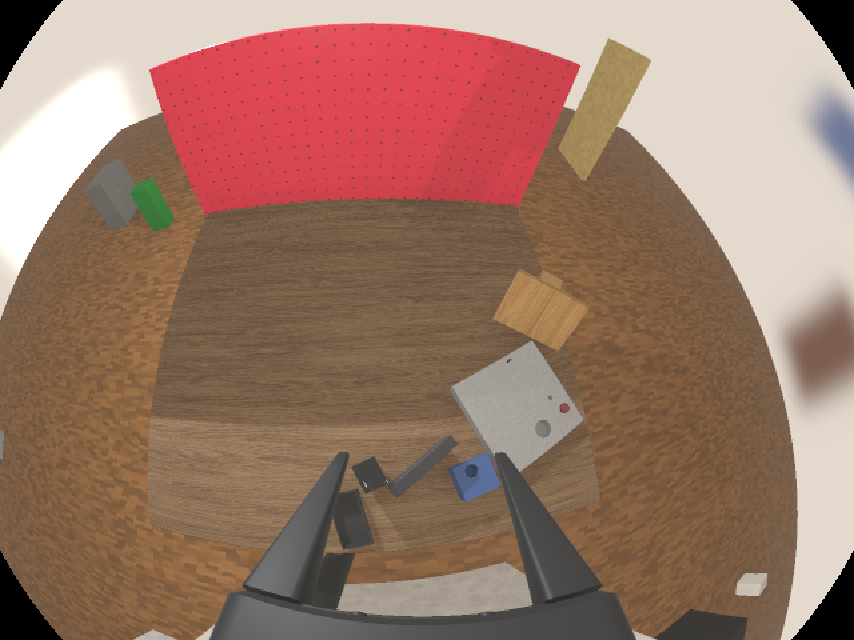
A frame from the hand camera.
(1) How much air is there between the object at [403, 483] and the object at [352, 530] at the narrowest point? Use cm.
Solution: 5.4
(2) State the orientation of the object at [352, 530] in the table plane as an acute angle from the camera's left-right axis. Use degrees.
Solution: 73
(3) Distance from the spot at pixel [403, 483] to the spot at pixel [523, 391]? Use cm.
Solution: 30.8
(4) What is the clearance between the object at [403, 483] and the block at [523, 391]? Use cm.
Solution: 6.3
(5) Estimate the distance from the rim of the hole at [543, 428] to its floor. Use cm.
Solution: 2.2
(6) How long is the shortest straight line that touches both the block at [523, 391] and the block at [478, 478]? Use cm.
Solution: 1.4
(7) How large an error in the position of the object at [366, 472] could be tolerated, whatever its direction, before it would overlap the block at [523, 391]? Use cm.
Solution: 19.3
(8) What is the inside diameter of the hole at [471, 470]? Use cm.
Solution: 2.5
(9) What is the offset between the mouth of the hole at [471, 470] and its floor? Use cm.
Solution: 3.2
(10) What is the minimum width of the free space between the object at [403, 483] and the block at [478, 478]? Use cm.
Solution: 3.0
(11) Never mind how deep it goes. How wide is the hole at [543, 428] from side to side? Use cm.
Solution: 3.8
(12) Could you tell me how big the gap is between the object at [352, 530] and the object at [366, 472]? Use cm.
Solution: 1.9
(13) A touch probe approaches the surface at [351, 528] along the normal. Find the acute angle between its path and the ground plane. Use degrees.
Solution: 90
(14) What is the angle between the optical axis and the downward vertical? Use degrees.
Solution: 29
